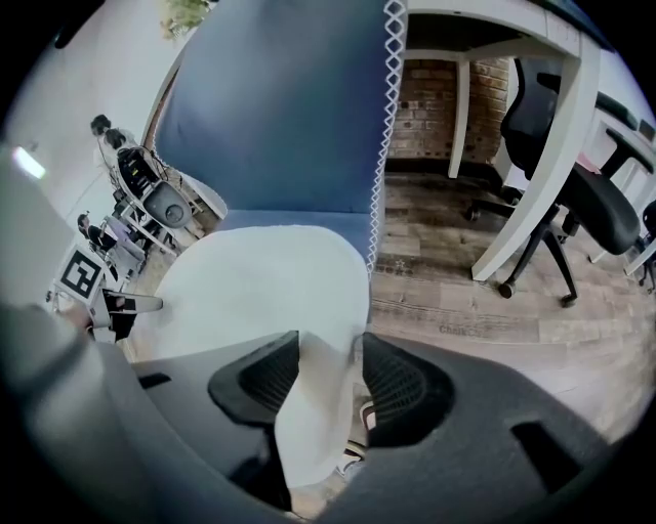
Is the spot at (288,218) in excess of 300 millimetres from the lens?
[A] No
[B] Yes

[A] No

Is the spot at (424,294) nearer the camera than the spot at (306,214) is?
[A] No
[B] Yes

[A] No

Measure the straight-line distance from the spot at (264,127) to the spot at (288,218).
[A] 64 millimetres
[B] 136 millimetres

[B] 136 millimetres

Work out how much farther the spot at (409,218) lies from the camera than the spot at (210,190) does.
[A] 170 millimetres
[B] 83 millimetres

[A] 170 millimetres

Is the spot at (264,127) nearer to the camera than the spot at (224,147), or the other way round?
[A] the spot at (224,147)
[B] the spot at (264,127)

[B] the spot at (264,127)

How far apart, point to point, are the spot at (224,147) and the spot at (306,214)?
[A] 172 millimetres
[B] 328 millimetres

[A] 172 millimetres

